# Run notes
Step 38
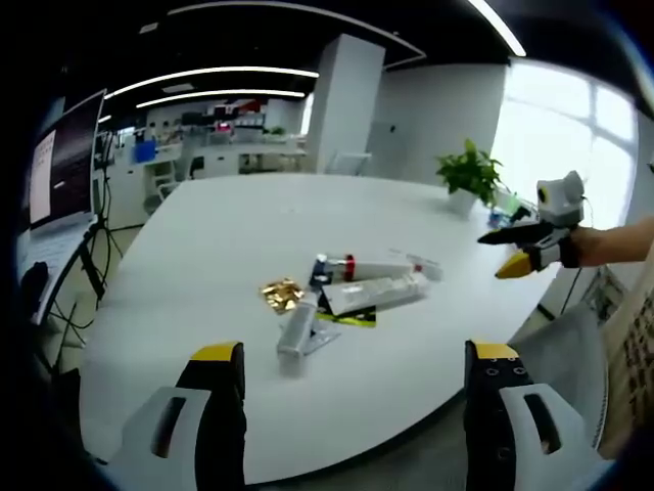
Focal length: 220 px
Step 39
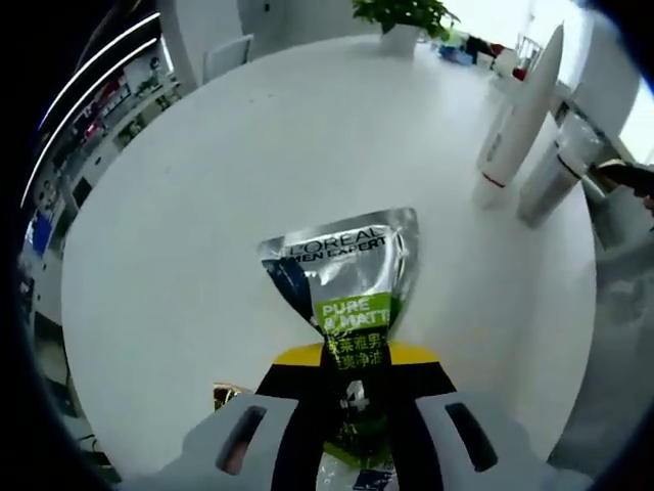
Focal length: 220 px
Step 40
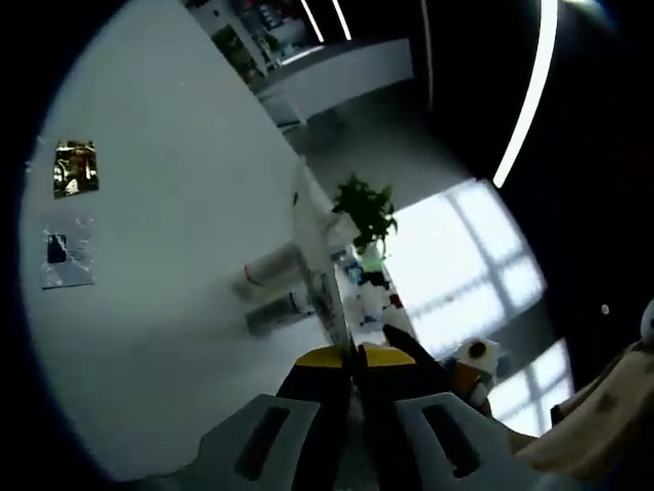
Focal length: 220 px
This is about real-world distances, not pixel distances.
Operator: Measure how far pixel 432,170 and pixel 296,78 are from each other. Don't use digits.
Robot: two hundred five centimetres
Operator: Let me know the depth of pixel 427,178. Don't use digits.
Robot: two hundred forty-nine centimetres
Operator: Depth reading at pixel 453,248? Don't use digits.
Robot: two hundred twenty-two centimetres
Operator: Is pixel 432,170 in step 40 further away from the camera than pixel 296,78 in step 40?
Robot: yep
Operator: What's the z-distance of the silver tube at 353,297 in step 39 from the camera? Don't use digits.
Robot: twelve centimetres
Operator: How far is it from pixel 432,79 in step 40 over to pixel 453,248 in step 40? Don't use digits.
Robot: two hundred thirty-four centimetres
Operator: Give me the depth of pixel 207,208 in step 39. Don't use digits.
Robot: nineteen centimetres
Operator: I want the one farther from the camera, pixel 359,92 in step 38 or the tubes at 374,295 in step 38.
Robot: pixel 359,92 in step 38
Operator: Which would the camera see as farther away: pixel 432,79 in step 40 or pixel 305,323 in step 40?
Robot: pixel 432,79 in step 40
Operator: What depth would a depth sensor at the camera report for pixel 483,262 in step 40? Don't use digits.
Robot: two hundred eight centimetres
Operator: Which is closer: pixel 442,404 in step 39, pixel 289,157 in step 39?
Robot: pixel 442,404 in step 39
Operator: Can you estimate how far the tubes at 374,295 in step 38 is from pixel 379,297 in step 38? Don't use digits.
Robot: one centimetre
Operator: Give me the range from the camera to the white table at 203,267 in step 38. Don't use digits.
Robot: thirty-five centimetres
